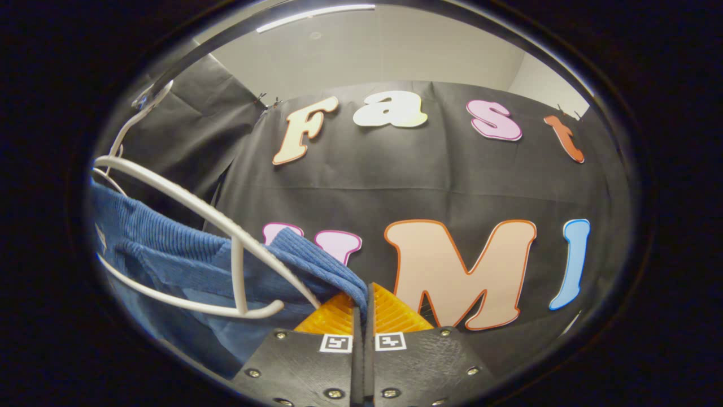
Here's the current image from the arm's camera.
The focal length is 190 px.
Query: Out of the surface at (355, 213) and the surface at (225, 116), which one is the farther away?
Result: the surface at (225, 116)
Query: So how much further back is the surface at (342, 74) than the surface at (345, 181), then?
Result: 11.6 centimeters
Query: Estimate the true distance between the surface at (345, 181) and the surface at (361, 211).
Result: 11.5 centimeters
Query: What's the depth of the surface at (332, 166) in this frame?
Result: 53.7 centimeters
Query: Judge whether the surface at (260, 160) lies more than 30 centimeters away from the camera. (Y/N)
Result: Y
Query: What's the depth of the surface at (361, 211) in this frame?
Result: 45.3 centimeters
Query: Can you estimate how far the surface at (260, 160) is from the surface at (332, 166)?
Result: 38.0 centimeters
